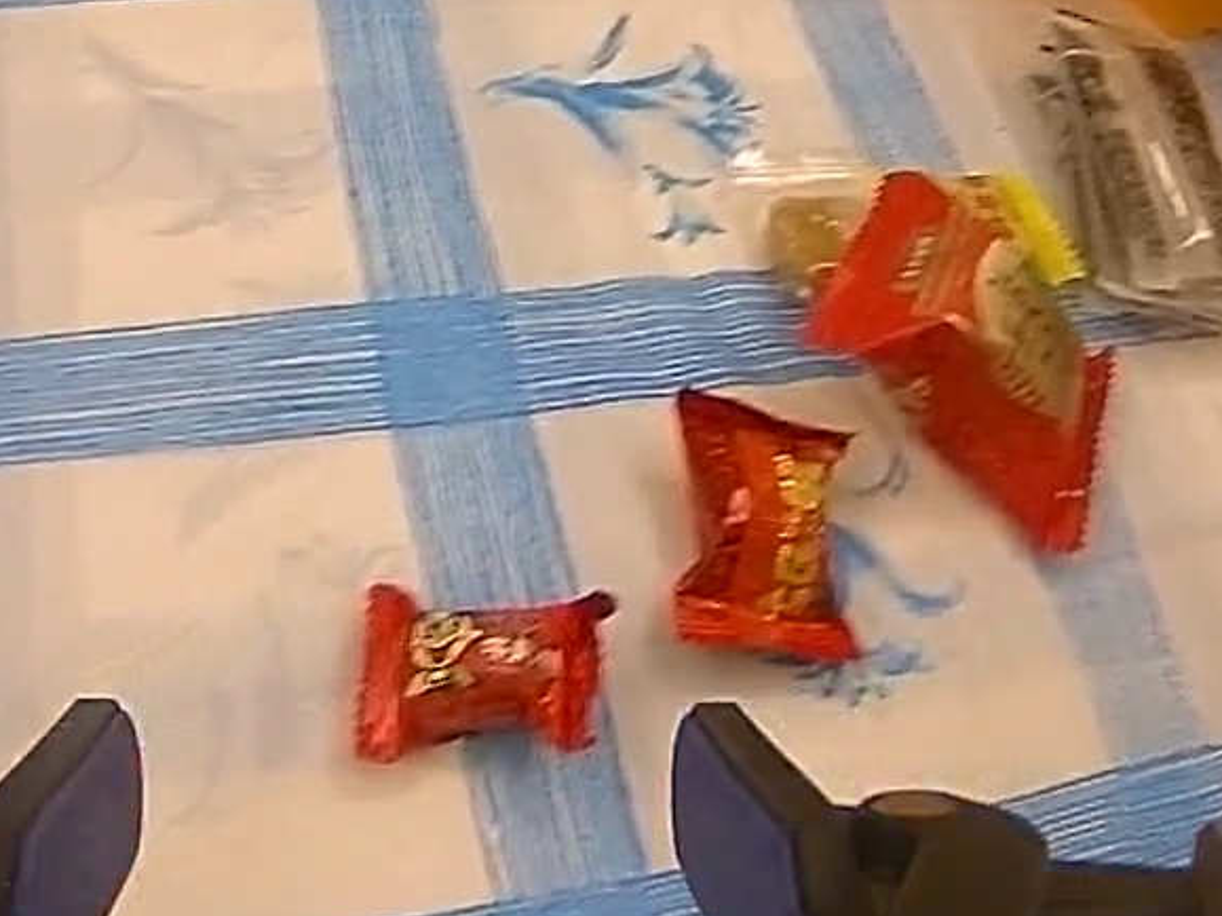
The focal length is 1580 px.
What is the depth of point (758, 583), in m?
0.264
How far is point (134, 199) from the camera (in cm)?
31.9
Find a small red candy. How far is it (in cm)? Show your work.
Position in the image: (478, 674)
Opposite edges: (357, 674), (599, 684)
Size in the image = √((599 - 357)² + (684 - 674)²) = 242 px
Physical size ≈ 3.9 cm
Depth = focal length · physical size / size in the image = 1580 · 3.9 / 242 = 25.5 cm
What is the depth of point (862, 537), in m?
0.284
